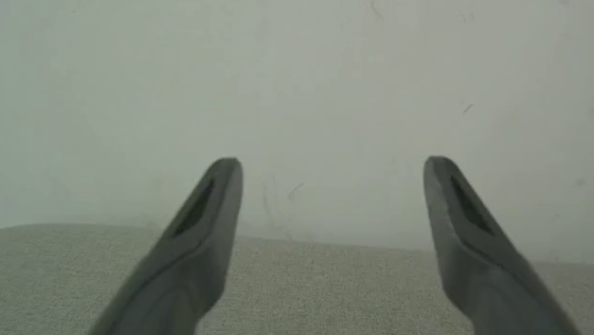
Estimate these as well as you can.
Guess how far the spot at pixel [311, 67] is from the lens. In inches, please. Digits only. 20.7
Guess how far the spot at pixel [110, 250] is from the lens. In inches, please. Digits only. 17.5
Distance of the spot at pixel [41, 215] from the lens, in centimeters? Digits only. 65.6
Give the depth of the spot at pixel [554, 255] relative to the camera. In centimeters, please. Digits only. 56.9
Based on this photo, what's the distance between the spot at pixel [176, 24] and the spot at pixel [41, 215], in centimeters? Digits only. 32.3
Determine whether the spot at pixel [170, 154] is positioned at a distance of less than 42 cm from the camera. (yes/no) No.
